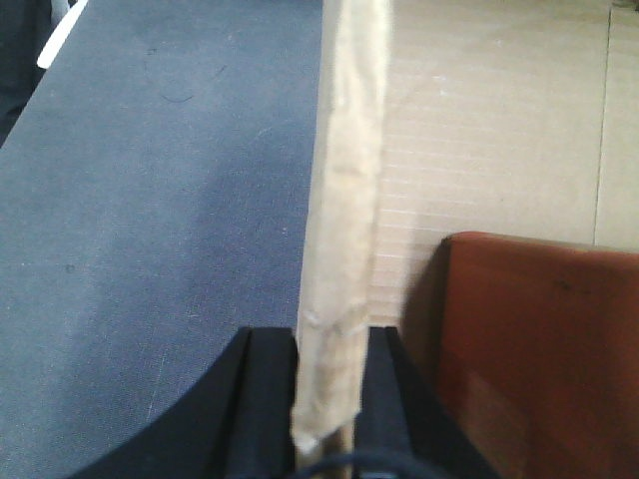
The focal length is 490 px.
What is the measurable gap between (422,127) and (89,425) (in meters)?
0.361

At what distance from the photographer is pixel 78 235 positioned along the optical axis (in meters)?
0.527

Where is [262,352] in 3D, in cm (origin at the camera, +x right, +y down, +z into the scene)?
(-0.9, 2.7, 9.9)

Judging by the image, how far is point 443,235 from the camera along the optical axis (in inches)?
10.20

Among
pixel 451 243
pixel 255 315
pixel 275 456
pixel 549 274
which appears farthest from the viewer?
pixel 255 315

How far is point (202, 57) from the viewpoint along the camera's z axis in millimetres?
632

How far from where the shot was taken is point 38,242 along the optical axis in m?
0.526

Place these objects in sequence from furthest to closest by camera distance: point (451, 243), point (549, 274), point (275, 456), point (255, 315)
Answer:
point (255, 315) > point (451, 243) > point (549, 274) > point (275, 456)

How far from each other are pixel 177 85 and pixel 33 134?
17.1 cm

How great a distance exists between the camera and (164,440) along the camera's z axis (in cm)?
7.1

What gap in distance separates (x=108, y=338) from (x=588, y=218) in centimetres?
40.2

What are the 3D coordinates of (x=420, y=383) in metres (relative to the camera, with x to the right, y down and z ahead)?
(0.020, 0.029, 0.087)

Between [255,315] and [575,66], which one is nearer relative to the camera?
[575,66]

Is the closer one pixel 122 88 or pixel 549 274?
pixel 549 274

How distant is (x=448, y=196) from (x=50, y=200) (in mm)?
429

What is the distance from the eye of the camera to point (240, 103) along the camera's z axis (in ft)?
1.942

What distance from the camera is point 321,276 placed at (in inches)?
3.23

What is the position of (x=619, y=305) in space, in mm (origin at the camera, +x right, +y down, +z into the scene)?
(86, 24, 137)

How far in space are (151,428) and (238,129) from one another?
0.519 m

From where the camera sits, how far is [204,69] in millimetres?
626

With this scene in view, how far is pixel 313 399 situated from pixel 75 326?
45.4 cm

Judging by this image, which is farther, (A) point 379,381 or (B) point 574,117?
(B) point 574,117

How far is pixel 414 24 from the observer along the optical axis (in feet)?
0.857
